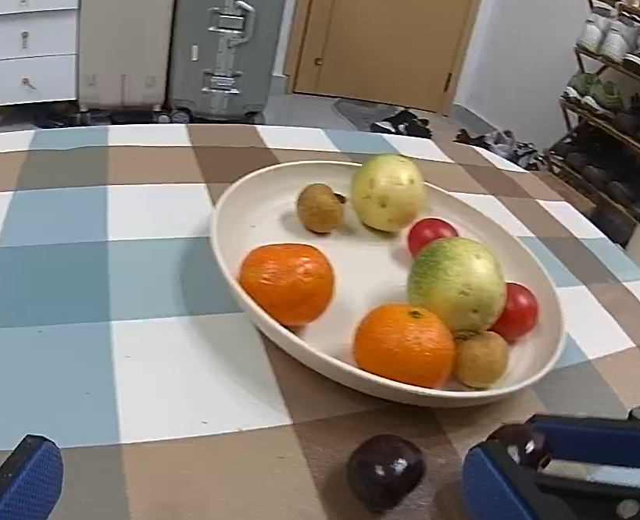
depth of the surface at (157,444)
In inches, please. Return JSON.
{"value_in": 8.0}
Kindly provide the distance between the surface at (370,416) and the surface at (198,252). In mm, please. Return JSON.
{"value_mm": 166}
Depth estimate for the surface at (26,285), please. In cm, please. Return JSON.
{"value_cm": 26.3}
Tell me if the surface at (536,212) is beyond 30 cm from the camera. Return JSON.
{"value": true}
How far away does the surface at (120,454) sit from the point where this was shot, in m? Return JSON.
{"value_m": 0.192}
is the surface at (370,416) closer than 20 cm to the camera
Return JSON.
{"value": false}
